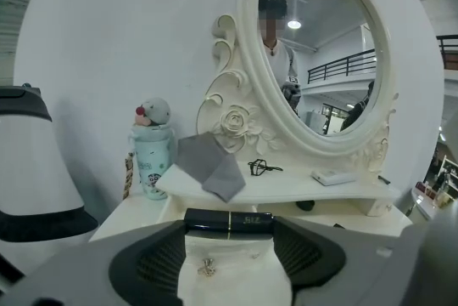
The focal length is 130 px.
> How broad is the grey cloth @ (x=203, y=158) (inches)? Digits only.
3.1
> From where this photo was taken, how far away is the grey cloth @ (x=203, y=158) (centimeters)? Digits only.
24.0
